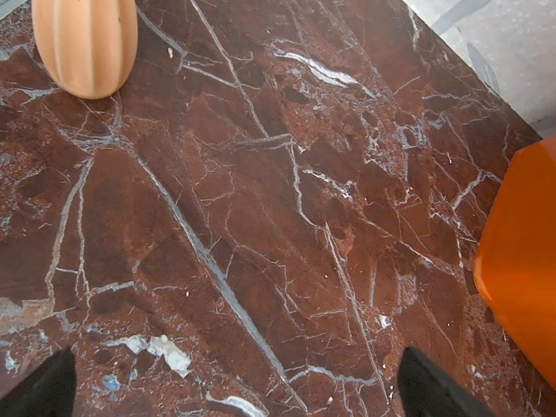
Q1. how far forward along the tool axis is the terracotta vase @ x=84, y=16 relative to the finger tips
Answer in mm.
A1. 122

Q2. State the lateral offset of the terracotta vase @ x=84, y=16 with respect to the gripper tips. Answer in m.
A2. 0.074 to the left

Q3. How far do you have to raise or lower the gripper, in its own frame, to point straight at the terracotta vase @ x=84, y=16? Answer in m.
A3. 0.085 up

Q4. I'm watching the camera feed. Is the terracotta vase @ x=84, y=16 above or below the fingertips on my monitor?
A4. above

